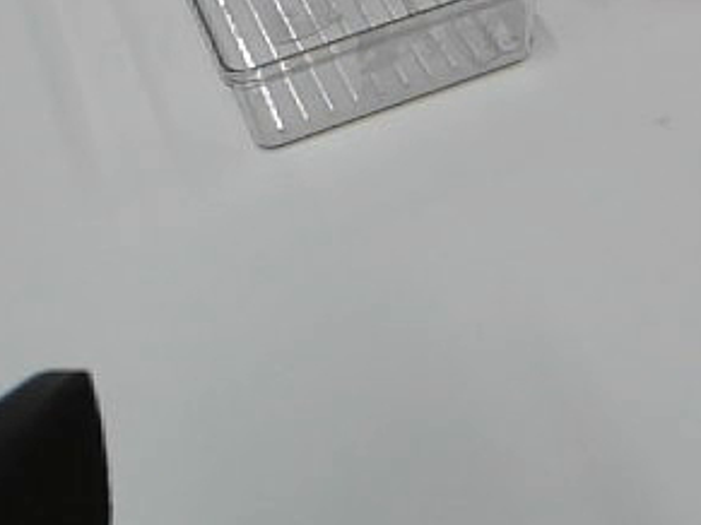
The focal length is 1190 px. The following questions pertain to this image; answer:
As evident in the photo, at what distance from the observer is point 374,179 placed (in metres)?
0.465

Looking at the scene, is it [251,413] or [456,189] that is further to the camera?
[456,189]

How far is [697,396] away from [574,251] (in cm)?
7.1

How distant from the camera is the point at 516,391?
405 mm

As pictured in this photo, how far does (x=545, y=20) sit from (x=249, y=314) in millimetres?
186

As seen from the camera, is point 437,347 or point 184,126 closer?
point 437,347

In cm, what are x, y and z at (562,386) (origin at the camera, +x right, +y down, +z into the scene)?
(7.2, 4.2, 40.4)

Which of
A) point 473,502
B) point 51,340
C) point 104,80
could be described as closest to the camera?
point 473,502

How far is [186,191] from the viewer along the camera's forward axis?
18.59 inches

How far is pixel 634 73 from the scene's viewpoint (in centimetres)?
48.2

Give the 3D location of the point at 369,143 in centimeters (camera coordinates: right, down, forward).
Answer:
(0.7, -4.8, 47.7)

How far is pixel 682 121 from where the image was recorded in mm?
465

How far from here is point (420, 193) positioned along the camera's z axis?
1.505ft

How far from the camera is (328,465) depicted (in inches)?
15.68

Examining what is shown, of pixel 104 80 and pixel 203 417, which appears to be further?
pixel 104 80

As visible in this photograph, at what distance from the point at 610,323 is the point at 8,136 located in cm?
25.5

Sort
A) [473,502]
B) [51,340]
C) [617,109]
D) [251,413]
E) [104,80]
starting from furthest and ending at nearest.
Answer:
[104,80] > [617,109] > [51,340] > [251,413] > [473,502]

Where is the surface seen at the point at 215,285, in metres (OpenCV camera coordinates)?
(-0.049, 0.008, 0.445)

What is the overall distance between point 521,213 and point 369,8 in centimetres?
13.2

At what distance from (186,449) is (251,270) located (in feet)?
0.234

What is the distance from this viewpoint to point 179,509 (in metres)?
0.397

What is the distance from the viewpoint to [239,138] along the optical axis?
0.485 metres

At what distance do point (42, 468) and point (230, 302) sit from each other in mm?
332
